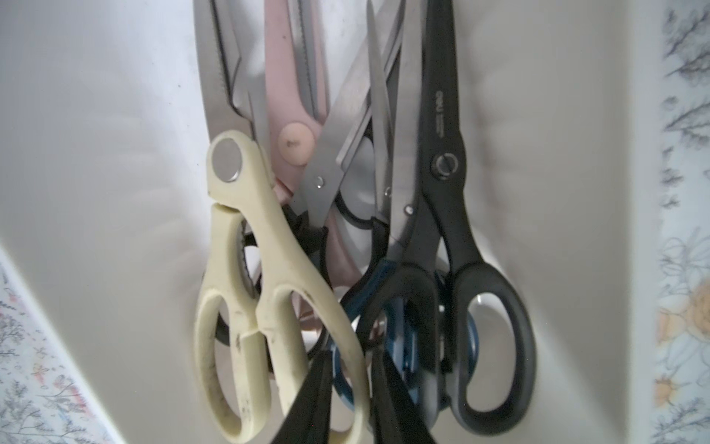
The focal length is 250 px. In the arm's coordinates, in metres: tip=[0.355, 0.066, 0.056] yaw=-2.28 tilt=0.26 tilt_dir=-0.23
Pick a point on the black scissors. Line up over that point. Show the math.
Black scissors: pixel (440, 218)
Going straight down, the gripper lands at: (353, 363)
Error right in the image ≈ 0.031 m
Error up in the image ≈ 0.052 m
Image right, in the arm's axes = (cos(yaw), sin(yaw)) = (cos(-2.28), sin(-2.28)) = (-0.651, -0.759)
Image up, in the arm's axes = (-sin(yaw), cos(yaw)) = (0.759, -0.651)
Move = error right × image right + error up × image up = 0.031 × (-0.651, -0.759) + 0.052 × (0.759, -0.651) = (0.019, -0.057) m
Goal = tip + move = (0.355, 0.066) + (0.019, -0.057) = (0.374, 0.009) m
Distance to move = √(0.019² + (-0.057)²) = 0.060 m
Lined up before moving (within 0.02 m)? 0.060 ≥ 0.02, so no
